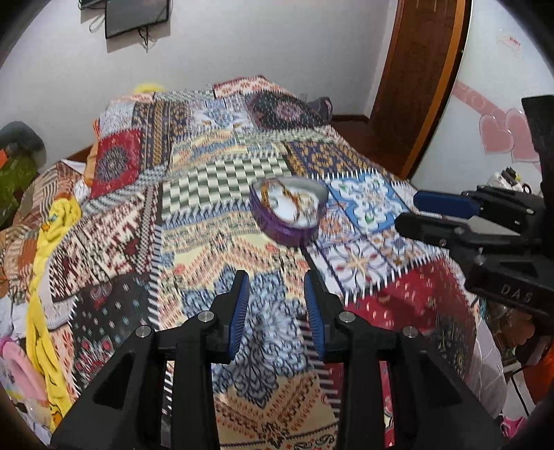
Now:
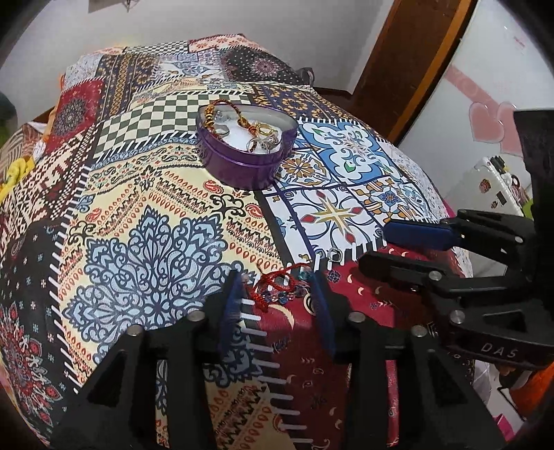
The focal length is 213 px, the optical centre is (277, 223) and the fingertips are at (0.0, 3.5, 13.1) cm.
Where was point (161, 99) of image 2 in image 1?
[211, 165]
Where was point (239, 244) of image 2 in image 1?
[295, 288]
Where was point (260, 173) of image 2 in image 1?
[305, 236]
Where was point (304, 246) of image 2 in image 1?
[338, 287]
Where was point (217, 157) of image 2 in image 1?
[272, 225]
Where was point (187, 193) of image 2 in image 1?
[254, 254]
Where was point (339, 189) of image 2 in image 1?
[361, 240]
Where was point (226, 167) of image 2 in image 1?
[280, 232]
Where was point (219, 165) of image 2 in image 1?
[274, 230]
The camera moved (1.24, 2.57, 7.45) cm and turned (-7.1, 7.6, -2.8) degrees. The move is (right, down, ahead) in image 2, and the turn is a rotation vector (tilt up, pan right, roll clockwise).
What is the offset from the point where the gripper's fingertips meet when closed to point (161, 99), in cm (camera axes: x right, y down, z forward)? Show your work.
Same point in image 1: (211, 165)
Lens distortion: too large to triangulate
Estimated depth: about 21.2 cm
Right of the camera: about -15.2 cm
Down from the camera: about -16.0 cm
Offset = (right, down, depth) - fingertips = (-15.2, -16.0, 21.2) - (0.0, 3.5, 13.1) = (-15.2, -19.5, 8.1) cm
Between the fingers? no
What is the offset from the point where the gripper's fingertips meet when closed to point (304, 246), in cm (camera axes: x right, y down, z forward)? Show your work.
Same point in image 1: (338, 287)
Lens distortion: too large to triangulate
Estimated depth: about 14.1 cm
Right of the camera = (x - centre x) * depth / focal length = (304 - 277) * 14.1 / 213 = 1.8 cm
Down from the camera = (y - centre y) * depth / focal length = (246 - 223) * 14.1 / 213 = 1.5 cm
Offset = (right, down, depth) - fingertips = (1.8, 1.5, 14.1) - (0.0, 3.5, 13.1) = (1.8, -2.0, 1.0) cm
Between the fingers? maybe
